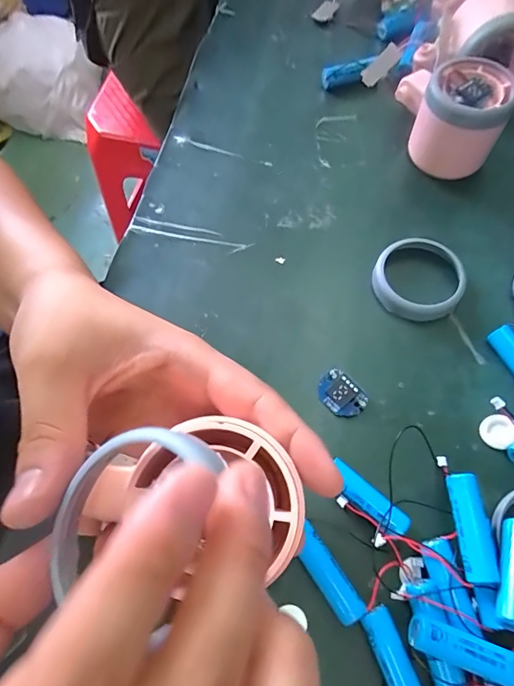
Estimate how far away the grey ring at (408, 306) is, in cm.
27.0
